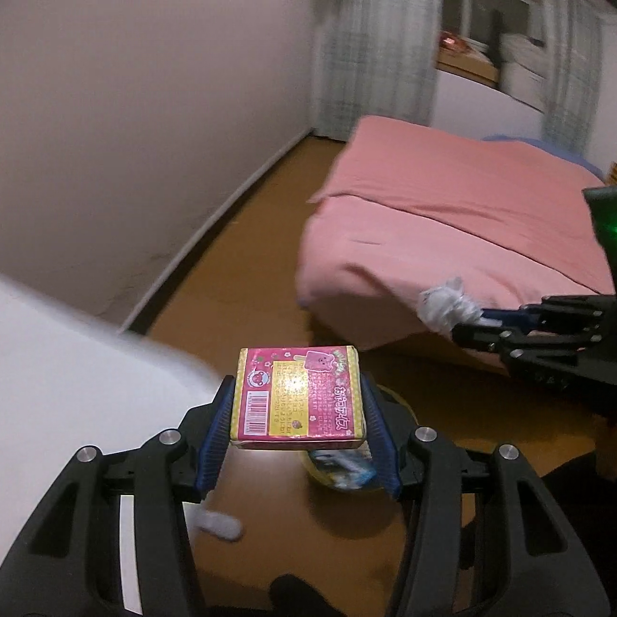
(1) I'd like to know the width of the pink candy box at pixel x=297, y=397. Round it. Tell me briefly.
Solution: The breadth of the pink candy box at pixel x=297, y=397 is about 0.05 metres.
